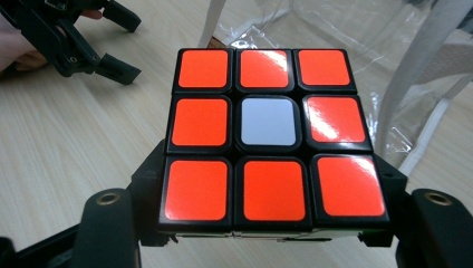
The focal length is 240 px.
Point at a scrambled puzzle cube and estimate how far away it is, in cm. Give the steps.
Pixel: (271, 173)
Opposite edges: (165, 143), (370, 145)
Size in the image = sqrt((370 - 165)^2 + (145 - 143)^2) = 205 px
Real size: about 5.8 cm
Depth = focal length * real size / size in the image = 240 * 5.8 / 205 = 6.8 cm
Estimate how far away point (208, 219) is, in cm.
5.9
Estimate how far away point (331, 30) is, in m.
0.349
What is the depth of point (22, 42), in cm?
22.8
